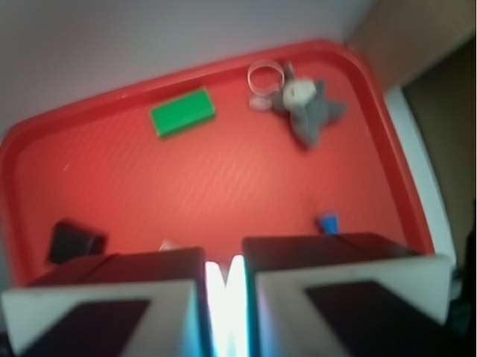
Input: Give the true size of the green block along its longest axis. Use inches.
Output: 2.4 inches
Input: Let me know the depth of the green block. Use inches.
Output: 9.7 inches
